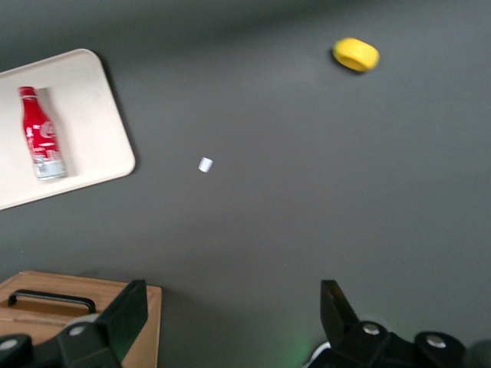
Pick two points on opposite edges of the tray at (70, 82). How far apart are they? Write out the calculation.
Actual span ~ 26.8 cm
Opposite edges: (33, 63), (69, 190)
Span in the image = sqrt((69 - 33)**2 + (190 - 63)**2) = 132 px
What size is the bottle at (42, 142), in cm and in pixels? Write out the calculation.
Actual span ~ 19.0 cm
Opposite edges: (27, 86), (52, 178)
Span in the image = sqrt((52 - 27)**2 + (178 - 86)**2) = 95 px
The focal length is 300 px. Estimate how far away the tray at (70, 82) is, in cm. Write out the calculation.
Depth = focal length * actual span / span in the image = 300 * 26.8 / 132 = 60.9 cm
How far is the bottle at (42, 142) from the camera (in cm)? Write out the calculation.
Depth = focal length * actual span / span in the image = 300 * 19.0 / 95 = 60.0 cm
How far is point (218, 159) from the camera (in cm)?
63.5
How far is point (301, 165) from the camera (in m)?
0.638
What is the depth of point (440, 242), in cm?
67.2
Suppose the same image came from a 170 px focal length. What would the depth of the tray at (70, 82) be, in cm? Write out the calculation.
Depth = focal length * actual span / span in the image = 170 * 26.8 / 132 = 34.5 cm
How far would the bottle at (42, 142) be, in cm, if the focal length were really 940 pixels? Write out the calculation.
Depth = focal length * actual span / span in the image = 940 * 19.0 / 95 = 188.0 cm
